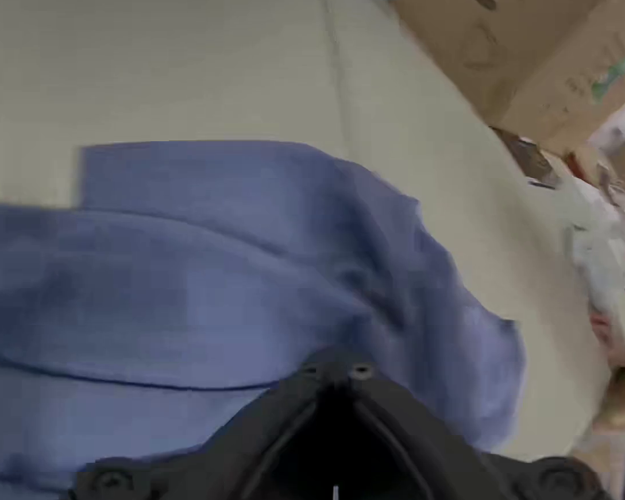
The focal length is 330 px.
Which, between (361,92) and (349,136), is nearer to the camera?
(349,136)

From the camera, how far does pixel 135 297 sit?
0.19 metres

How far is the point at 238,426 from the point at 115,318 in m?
0.15

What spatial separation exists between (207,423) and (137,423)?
43 millimetres

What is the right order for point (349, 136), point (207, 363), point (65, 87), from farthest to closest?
point (349, 136), point (65, 87), point (207, 363)

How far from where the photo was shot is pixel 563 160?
2.960 ft

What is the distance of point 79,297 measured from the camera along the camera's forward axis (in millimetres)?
176

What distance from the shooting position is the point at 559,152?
0.86m

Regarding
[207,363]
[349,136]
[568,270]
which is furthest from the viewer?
[568,270]

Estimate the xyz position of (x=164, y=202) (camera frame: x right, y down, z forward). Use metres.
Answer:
(-0.114, -0.034, 0.233)

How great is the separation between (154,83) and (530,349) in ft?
1.86

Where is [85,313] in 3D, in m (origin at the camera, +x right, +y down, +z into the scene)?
(-0.143, 0.043, 0.174)

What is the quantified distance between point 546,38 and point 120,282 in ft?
2.53

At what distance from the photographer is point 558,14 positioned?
0.40 m

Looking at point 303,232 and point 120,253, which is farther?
point 303,232

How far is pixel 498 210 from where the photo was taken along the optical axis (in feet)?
1.65

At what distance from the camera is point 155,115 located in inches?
10.73

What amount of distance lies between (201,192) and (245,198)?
0.04 meters

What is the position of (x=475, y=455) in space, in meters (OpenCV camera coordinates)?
(0.033, 0.045, 0.056)

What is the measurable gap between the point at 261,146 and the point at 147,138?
0.352 feet

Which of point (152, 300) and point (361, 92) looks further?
point (361, 92)

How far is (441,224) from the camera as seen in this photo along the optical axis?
0.40m

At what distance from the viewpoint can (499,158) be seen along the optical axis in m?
0.62
